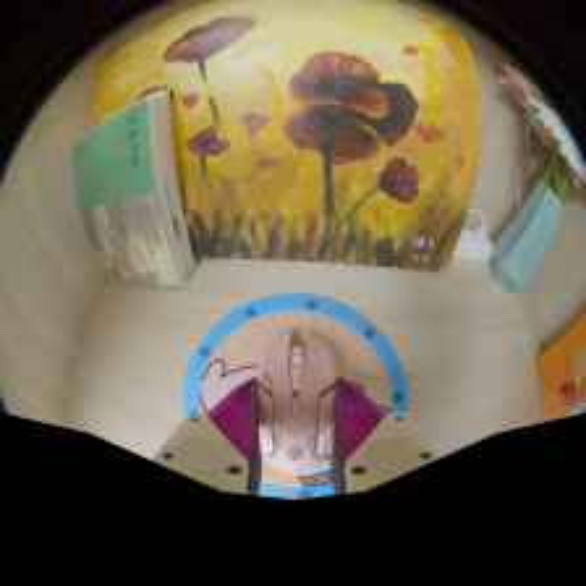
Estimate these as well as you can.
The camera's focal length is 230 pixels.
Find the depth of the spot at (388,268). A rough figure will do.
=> about 11 inches
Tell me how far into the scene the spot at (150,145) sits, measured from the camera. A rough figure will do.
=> about 6 inches
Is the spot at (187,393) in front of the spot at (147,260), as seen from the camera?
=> yes
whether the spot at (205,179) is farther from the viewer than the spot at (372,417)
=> yes
